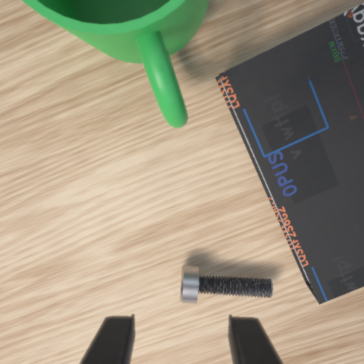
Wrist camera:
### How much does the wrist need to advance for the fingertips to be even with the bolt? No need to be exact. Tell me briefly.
Something like 11 cm.

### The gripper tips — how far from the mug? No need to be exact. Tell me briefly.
Close to 9 cm.

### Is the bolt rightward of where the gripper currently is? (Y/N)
Y.

